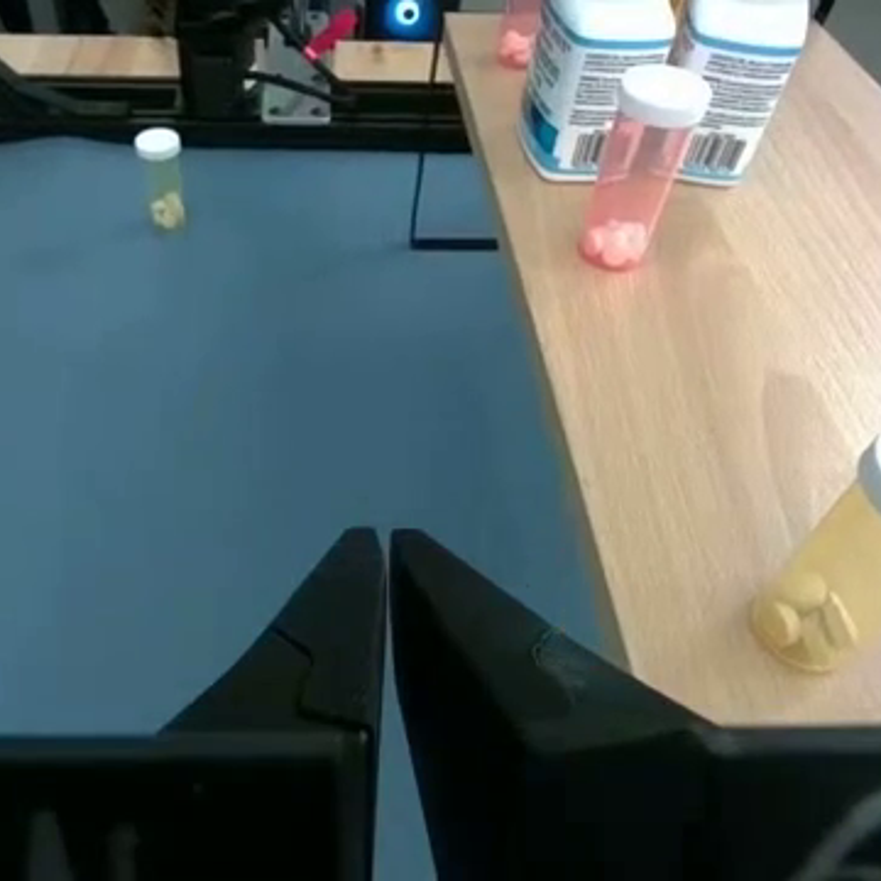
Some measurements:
With one ping from a sonar on the camera, would it pick up the echo off the pink bottle seen at x=664, y=94 before the one off the round white cap seen at x=160, y=143?
yes
Would shoving the round white cap seen at x=160, y=143 rightward bring it closer to the middle of the picture?
yes
Approaching the round white cap seen at x=160, y=143 to sweep it over to the pink bottle seen at x=664, y=94: come at it from the left or right, in camera terms?
left
